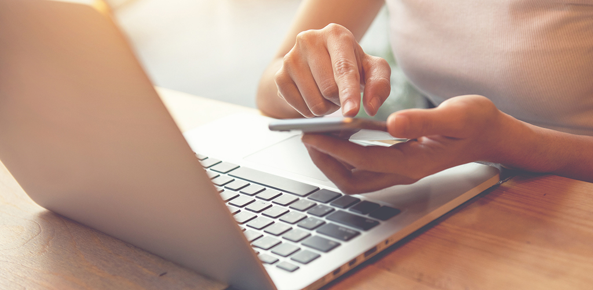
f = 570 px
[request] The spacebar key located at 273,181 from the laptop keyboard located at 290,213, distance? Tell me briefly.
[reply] About 7.2 cm.
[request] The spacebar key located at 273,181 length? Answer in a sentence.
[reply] I make the spacebar key located at 273,181 about 8.9 cm.
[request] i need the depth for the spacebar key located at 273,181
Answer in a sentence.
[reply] That's 55.1 cm.
